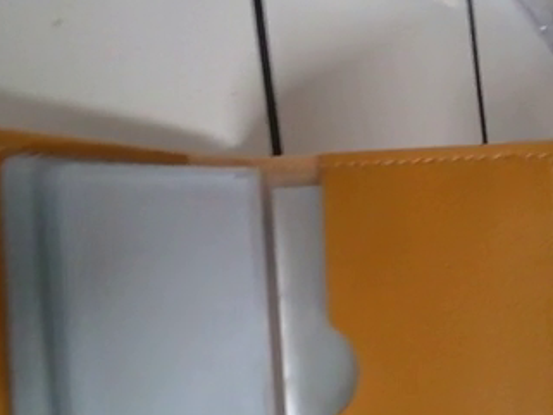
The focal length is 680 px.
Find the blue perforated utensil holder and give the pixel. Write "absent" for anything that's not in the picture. absent
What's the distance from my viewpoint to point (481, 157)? Roughly 15.3 cm.
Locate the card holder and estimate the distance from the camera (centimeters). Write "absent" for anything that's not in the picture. (452, 331), 15.5 cm
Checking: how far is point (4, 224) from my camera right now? It's about 11.9 cm away.
